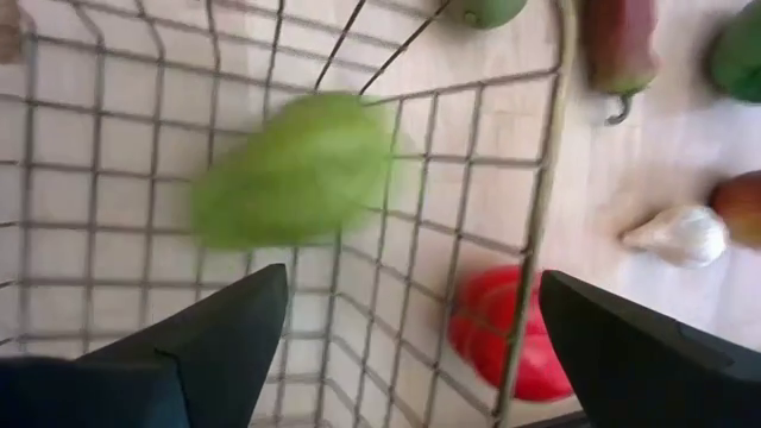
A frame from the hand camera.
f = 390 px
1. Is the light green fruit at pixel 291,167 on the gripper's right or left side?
Left, I think.
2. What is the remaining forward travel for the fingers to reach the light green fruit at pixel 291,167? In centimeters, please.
6.5 centimeters ahead.
